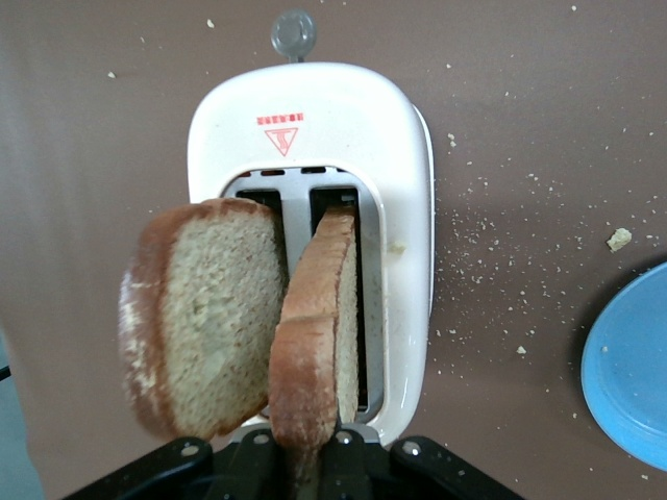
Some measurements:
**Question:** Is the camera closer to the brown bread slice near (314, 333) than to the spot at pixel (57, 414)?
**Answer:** yes

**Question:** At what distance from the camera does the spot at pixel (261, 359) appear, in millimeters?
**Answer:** I'd estimate 210 millimeters.

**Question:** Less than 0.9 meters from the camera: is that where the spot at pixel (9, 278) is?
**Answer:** yes

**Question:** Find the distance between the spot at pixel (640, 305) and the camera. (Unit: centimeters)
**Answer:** 32.2 centimeters or so.

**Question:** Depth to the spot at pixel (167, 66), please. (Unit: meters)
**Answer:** Somewhere near 0.373 meters.

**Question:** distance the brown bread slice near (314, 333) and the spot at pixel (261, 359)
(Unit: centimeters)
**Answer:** Close to 10.3 centimeters.

